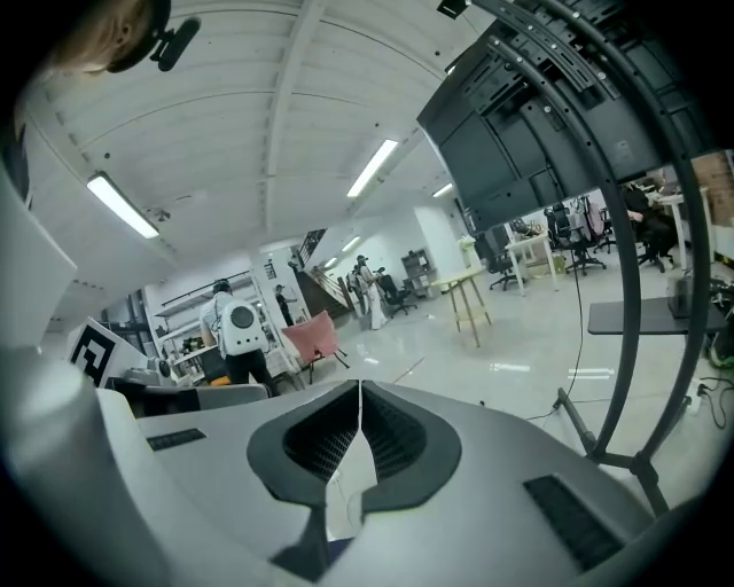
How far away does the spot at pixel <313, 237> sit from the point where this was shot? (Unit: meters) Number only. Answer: 4.72
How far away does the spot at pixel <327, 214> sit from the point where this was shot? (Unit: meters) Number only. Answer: 3.82
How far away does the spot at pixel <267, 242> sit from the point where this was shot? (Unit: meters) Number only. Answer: 3.23
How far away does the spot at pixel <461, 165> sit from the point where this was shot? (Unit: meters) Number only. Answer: 0.56
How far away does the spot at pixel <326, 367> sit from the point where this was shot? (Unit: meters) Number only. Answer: 2.58
